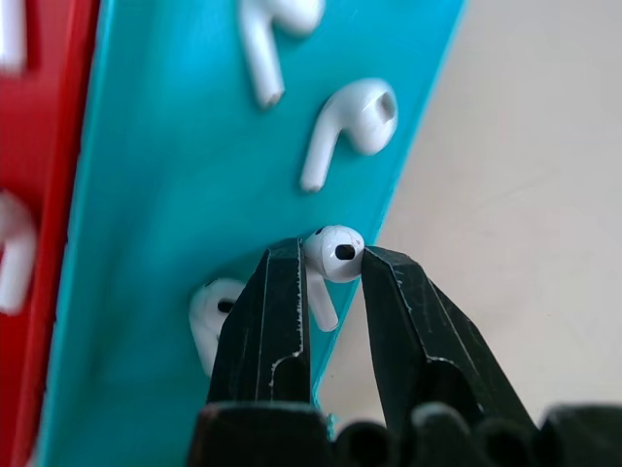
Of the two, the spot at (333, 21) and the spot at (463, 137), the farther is the spot at (463, 137).
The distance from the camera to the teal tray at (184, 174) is 9.0 centimetres.
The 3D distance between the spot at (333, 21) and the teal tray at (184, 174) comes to 4.9 centimetres.
